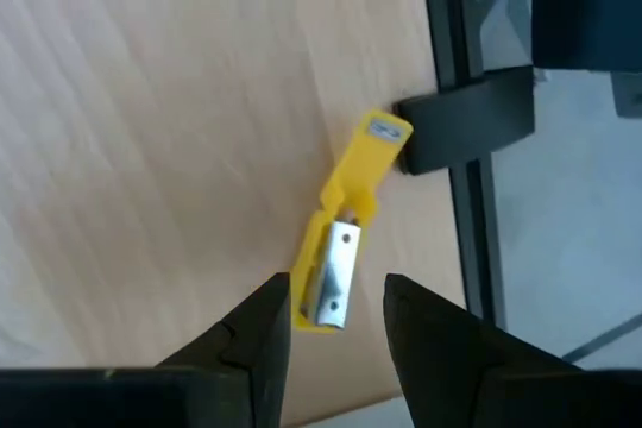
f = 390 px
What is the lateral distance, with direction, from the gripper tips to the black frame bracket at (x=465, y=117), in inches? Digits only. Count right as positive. 1.9
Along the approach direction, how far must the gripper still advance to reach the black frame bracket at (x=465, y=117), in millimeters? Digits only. 45
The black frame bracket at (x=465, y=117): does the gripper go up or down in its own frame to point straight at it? up
